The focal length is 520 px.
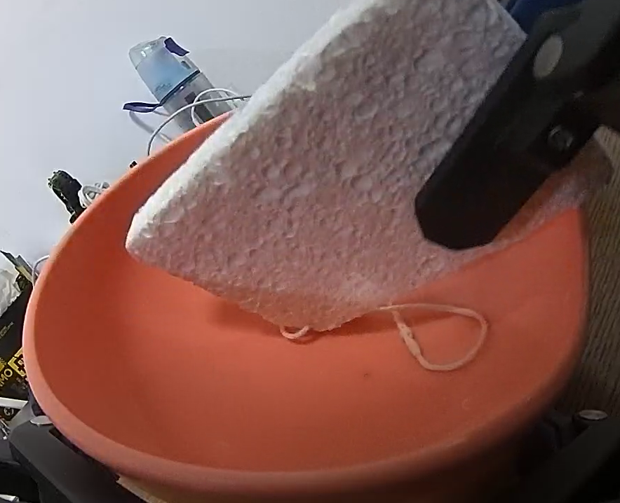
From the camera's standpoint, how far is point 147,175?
0.186 m

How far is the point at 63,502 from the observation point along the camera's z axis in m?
0.071

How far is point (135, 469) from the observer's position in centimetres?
8.3

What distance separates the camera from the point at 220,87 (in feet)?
2.679

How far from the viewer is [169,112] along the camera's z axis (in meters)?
0.747

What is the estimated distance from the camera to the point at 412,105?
0.110 meters

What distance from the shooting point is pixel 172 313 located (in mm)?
172

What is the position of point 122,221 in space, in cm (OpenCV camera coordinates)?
(-6.8, -1.2, 17.7)

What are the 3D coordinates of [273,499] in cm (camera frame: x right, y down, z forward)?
(-0.6, 4.2, 7.9)

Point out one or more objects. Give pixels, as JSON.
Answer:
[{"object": "string", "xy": [440, 338]}]

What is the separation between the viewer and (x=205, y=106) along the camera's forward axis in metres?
0.755
